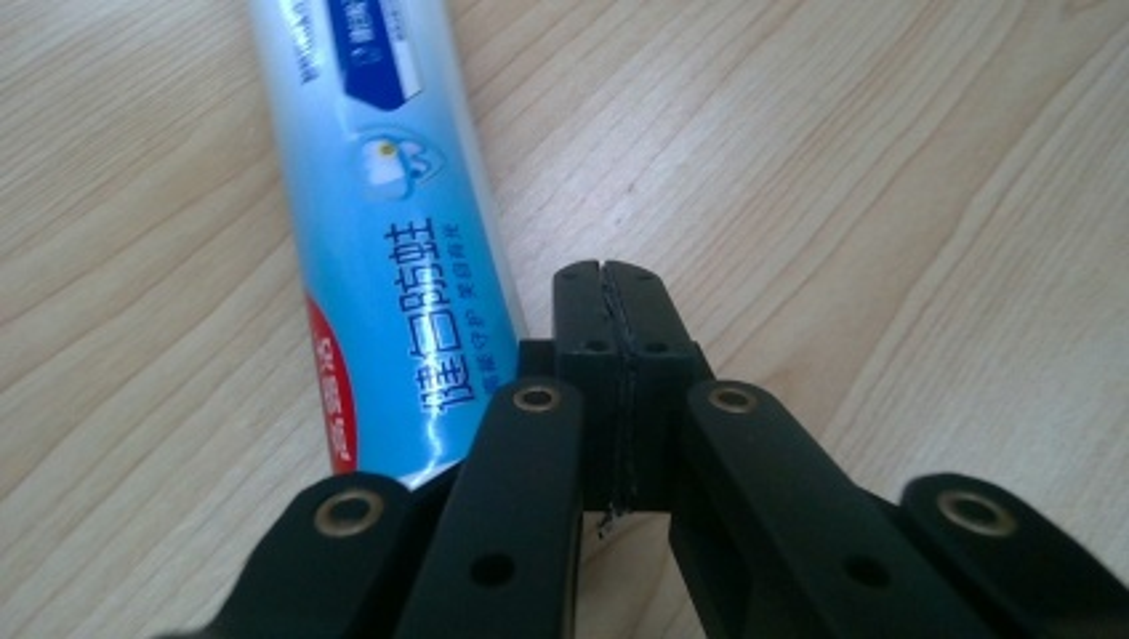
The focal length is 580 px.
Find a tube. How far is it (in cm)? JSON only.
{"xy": [387, 254], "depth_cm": 9.3}
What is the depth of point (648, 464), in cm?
8.3
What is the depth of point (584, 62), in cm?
14.9
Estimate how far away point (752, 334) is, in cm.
12.9
